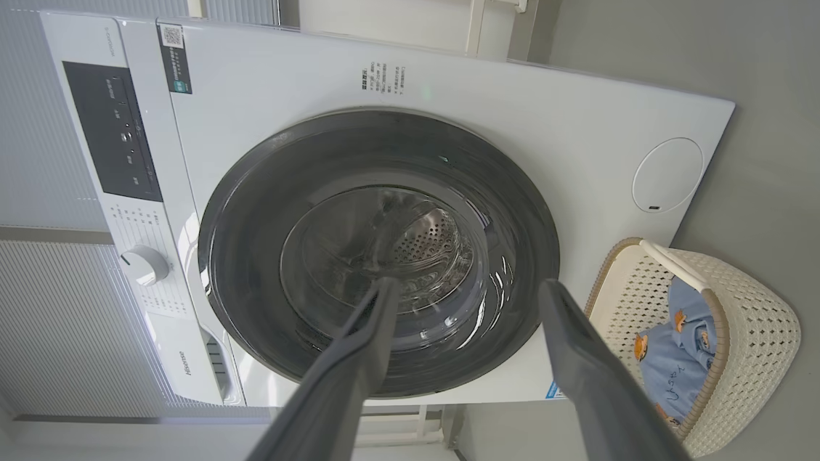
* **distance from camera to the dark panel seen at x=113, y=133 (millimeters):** 385
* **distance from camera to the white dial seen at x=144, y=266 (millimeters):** 451
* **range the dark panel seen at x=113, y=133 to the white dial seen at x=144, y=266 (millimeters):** 169
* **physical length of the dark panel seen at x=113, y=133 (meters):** 0.15
